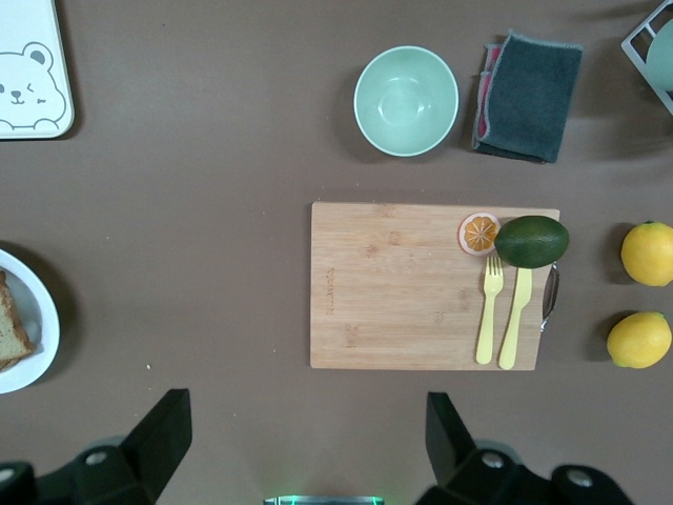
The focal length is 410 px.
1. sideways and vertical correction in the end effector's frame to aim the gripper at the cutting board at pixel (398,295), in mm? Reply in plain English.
The alignment correction needed for the cutting board at pixel (398,295) in the gripper's frame is 96 millimeters right and 42 millimeters down.
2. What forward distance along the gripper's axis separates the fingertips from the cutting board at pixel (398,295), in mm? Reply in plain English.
The cutting board at pixel (398,295) is 393 millimeters ahead.
